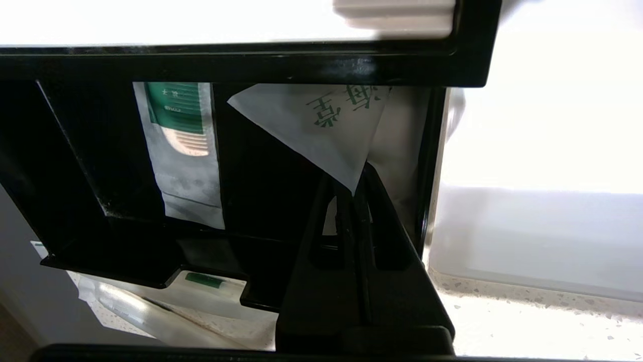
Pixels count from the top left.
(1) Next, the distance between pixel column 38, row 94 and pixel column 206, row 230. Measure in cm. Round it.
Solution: Just about 11 centimetres.
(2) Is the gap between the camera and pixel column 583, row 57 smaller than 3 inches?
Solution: no
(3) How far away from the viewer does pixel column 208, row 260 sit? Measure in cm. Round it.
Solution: Its depth is about 18 centimetres.
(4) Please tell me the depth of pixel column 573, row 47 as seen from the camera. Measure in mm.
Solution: Close to 140 millimetres.
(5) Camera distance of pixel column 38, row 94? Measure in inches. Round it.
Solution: About 7 inches from the camera.
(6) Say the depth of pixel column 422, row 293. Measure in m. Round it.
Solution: The camera is 0.08 metres from pixel column 422, row 293.
